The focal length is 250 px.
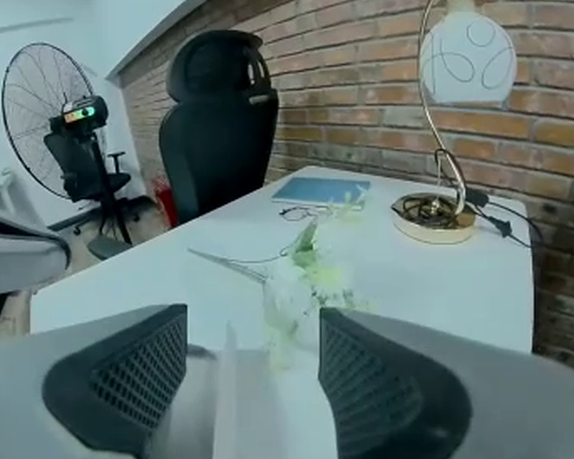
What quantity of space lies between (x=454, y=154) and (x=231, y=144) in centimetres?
56.4

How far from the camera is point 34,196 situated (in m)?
1.830

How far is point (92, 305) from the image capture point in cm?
33.3

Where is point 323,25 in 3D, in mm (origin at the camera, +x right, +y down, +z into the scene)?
(126, -588, 607)

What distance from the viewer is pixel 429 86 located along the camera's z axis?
1.004 ft

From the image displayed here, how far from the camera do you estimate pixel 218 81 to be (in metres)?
0.531

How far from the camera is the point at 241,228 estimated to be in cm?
51.2

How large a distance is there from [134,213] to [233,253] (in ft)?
8.127

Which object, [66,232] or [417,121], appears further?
[66,232]

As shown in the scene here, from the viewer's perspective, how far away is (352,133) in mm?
724

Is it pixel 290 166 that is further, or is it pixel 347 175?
pixel 290 166

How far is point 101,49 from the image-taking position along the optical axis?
1.602 m

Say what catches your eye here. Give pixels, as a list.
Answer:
- case [246,426]

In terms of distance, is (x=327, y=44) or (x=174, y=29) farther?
(x=174, y=29)

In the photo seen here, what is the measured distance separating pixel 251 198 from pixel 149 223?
196.9cm

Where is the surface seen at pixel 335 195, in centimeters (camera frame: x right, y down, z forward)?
(11.6, -7.9, 59.9)

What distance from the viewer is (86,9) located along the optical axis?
1479mm

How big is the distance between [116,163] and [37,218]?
41.52 inches
